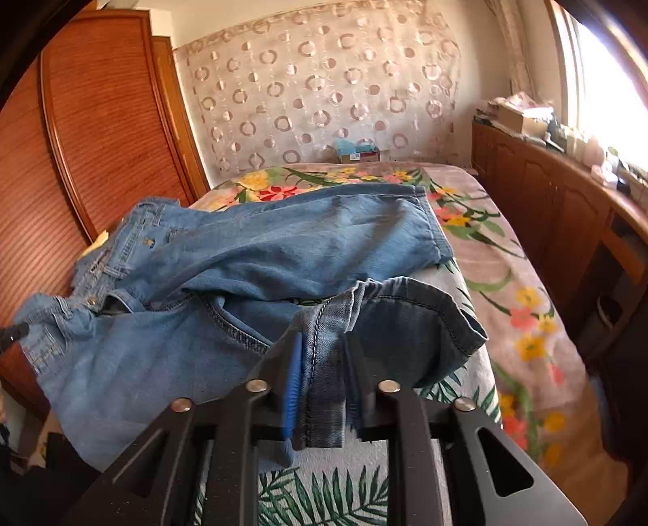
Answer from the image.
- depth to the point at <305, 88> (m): 1.51
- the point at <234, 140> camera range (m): 1.85
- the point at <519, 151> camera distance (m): 0.97
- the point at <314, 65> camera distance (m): 1.39
